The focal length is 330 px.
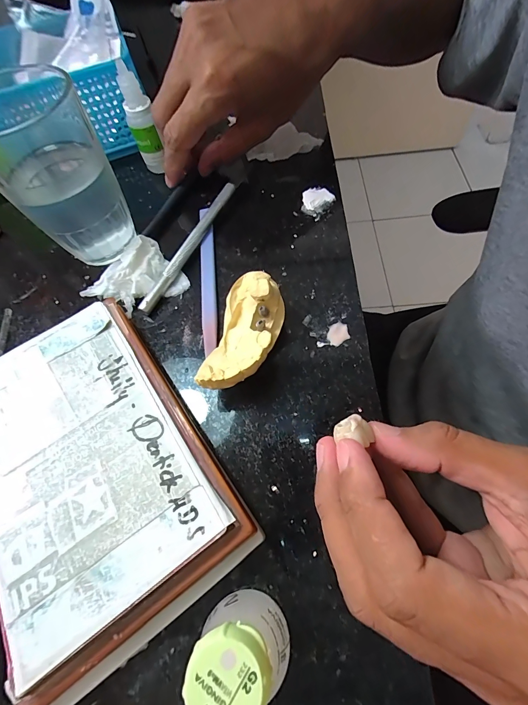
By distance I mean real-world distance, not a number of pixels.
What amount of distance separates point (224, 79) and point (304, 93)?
0.216 feet

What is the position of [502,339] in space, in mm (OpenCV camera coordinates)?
(203, -11, 272)

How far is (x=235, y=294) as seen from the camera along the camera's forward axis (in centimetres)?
18.3

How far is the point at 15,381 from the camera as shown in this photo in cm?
17.5

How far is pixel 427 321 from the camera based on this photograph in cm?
44.6

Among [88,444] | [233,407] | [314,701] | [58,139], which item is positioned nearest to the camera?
[314,701]

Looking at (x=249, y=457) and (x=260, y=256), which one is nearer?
(x=249, y=457)

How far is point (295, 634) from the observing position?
13.1 cm

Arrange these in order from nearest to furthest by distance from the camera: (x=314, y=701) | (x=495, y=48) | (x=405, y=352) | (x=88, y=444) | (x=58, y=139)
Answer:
(x=314, y=701) < (x=88, y=444) < (x=58, y=139) < (x=495, y=48) < (x=405, y=352)

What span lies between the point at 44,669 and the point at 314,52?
12.86 inches

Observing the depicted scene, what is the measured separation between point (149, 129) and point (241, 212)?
0.306 feet

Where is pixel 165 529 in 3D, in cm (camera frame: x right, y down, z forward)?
(-3.9, 6.9, 13.2)

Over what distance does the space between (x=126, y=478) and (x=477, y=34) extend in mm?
421

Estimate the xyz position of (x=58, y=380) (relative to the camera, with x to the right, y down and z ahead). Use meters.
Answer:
(-0.105, 0.014, 0.172)

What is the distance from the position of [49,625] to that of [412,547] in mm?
130

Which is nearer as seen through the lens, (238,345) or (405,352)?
(238,345)

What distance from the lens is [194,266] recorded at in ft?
0.733

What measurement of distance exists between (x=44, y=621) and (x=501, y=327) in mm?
335

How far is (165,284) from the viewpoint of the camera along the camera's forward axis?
0.213 meters

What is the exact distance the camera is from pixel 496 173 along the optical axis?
1389 millimetres

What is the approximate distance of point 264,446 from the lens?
16.6 cm

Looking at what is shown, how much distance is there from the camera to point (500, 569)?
0.406 feet
